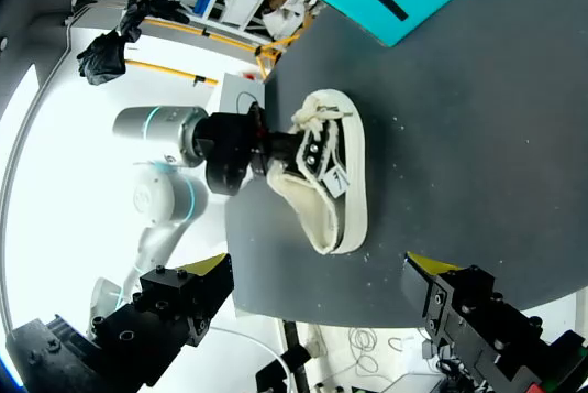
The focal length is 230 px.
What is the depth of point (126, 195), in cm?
28.6
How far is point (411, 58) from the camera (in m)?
0.283
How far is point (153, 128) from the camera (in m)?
0.275
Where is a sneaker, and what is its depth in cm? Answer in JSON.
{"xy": [323, 185], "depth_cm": 29.6}
